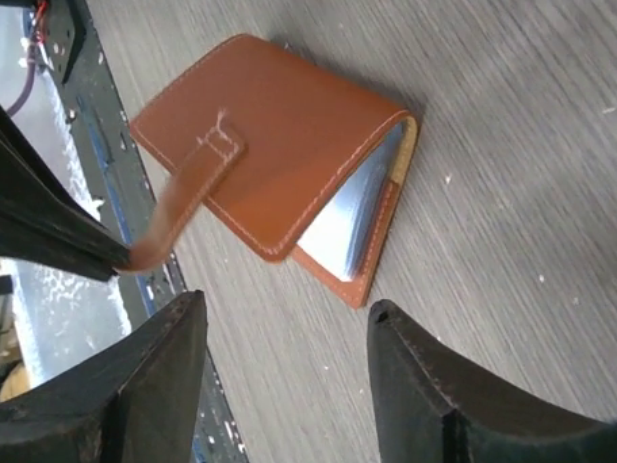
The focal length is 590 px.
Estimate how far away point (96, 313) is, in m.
0.523
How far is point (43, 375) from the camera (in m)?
0.746
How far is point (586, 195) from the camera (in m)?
0.159
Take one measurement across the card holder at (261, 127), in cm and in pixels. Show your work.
True size ≈ 10.7 cm
Edge pixels: (138, 143), (400, 188)
Apparent size = √((400 − 138)² + (188 − 143)²) = 266 px
